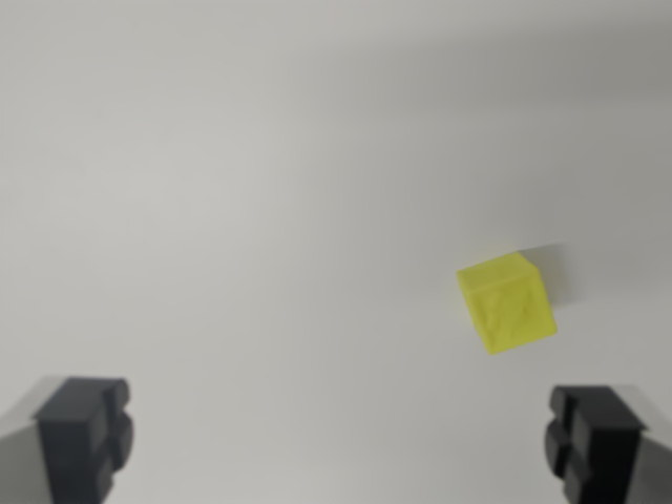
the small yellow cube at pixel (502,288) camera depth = 39.9cm
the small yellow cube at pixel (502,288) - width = 5.7cm
